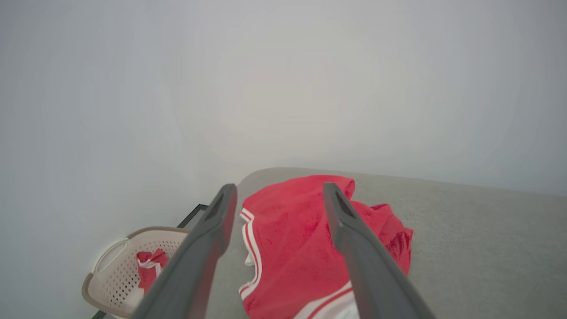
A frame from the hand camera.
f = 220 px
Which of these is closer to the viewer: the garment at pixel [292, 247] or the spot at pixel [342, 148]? It looks like the garment at pixel [292, 247] is nearer.
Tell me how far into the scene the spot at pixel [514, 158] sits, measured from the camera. Roughly 48.2 centimetres from the viewpoint.
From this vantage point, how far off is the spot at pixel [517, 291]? About 21.7 centimetres.
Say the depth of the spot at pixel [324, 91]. It's 52.6 centimetres away.
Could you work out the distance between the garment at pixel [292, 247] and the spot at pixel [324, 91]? Approximately 39.7 centimetres.
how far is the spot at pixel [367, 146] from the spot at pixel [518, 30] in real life About 35.8 centimetres.
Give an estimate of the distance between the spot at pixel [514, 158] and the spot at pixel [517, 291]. My estimate is 41.5 centimetres.
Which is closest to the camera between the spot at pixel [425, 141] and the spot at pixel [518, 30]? The spot at pixel [518, 30], by the look of it.
